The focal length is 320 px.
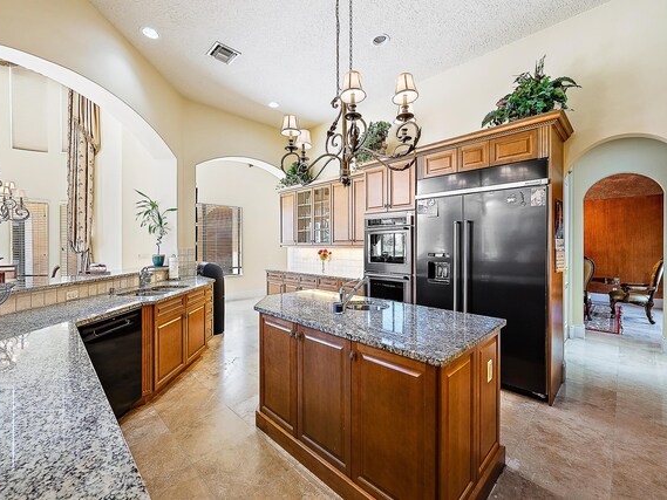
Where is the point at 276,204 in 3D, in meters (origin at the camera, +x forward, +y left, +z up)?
(8.42, 1.53, 1.20)

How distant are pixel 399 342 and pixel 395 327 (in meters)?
0.27

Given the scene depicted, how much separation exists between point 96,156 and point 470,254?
20.1 feet

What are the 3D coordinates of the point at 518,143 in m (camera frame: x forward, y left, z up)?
(2.97, -1.66, 0.96)

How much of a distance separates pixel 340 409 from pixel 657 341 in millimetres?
5171

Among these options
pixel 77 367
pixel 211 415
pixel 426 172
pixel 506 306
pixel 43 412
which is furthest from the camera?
pixel 426 172

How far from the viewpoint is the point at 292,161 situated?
6.04 meters

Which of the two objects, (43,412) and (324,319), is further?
(324,319)

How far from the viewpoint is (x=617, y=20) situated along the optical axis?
3029 mm

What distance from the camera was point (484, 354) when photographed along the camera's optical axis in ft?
5.85

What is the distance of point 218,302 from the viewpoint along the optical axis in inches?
188

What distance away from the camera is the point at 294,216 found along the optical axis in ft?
19.0

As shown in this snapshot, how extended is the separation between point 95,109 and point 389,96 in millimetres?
4890

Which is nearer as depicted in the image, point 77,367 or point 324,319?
point 77,367

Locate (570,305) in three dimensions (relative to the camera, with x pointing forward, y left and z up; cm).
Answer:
(488, -346, -81)

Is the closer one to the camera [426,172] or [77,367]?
[77,367]

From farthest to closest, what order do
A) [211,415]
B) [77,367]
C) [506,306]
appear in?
[506,306], [211,415], [77,367]

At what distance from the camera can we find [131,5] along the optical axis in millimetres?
2808

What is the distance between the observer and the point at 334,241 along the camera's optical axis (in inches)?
196

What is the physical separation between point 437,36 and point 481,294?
106 inches

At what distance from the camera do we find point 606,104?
308 centimetres

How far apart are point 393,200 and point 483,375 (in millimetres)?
2635

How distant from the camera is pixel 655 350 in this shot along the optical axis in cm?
419
